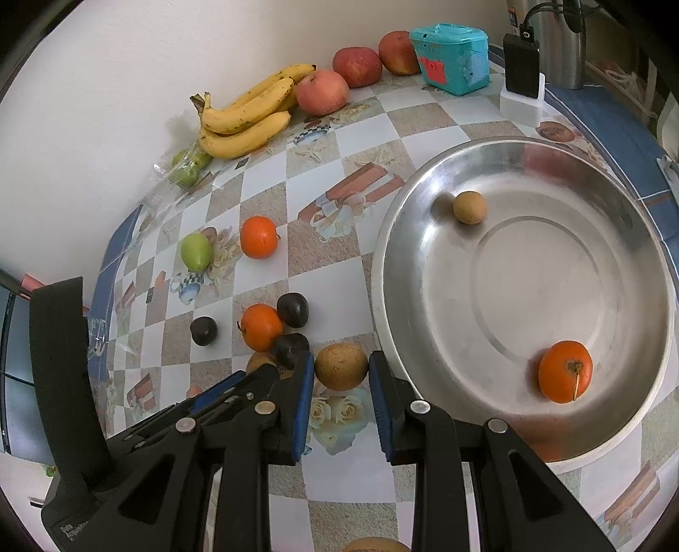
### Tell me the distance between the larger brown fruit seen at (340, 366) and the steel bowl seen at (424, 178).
About 14 centimeters.

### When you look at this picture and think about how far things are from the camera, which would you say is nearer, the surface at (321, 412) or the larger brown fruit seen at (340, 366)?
The larger brown fruit seen at (340, 366).

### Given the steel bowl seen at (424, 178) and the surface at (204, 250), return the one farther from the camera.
The surface at (204, 250).

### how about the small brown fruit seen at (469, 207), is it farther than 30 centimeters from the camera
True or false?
False.

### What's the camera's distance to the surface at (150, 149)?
About 40 centimeters.

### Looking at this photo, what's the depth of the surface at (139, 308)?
About 33 centimeters.

